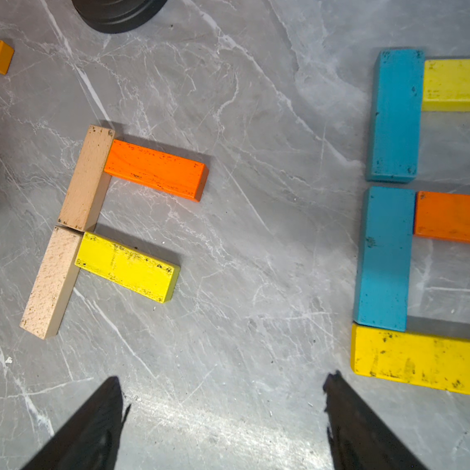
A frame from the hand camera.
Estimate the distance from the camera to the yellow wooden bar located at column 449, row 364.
175 mm.

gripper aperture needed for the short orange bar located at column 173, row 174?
29 mm.

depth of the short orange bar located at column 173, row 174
233 mm.

